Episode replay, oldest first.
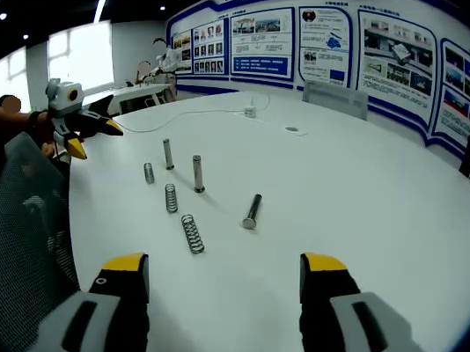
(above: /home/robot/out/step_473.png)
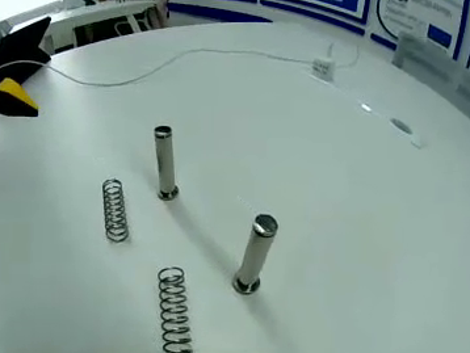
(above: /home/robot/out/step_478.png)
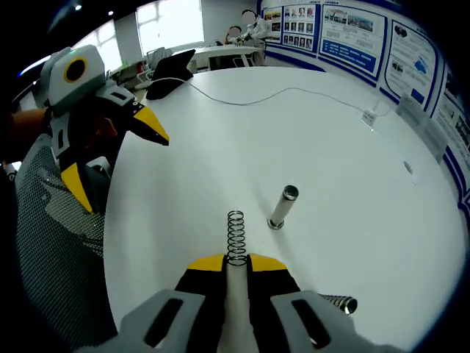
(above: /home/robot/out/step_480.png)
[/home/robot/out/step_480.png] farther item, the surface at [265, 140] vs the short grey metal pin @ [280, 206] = The surface at [265, 140]
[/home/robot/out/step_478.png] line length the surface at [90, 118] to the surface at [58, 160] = 8.2 cm
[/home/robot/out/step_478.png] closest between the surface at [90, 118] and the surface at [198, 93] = The surface at [90, 118]
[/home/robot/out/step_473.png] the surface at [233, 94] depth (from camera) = 110.3 cm
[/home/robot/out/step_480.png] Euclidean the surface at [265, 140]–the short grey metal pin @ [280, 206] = 13.9 cm
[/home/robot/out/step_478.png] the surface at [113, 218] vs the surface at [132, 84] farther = The surface at [132, 84]
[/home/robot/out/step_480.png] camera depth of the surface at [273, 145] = 22.1 cm
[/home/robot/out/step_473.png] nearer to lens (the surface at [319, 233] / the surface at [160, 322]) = The surface at [160, 322]
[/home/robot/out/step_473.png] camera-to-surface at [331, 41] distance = 146.6 cm
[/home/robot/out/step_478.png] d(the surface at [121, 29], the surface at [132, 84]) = 202.0 cm
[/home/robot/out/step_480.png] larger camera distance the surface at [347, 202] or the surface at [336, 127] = The surface at [336, 127]
